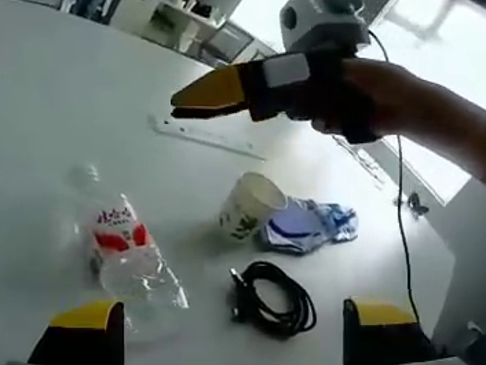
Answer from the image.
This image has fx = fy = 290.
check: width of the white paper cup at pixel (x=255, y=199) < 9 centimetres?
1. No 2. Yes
2
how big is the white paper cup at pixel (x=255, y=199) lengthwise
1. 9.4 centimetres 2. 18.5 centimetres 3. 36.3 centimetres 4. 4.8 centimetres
1
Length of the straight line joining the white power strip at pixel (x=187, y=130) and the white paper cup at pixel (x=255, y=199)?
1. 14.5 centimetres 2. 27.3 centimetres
2
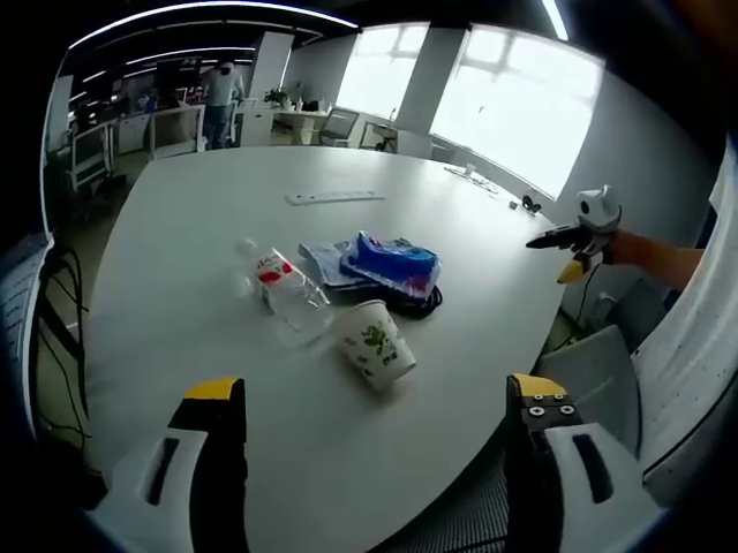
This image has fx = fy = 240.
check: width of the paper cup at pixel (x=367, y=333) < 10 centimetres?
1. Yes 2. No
1
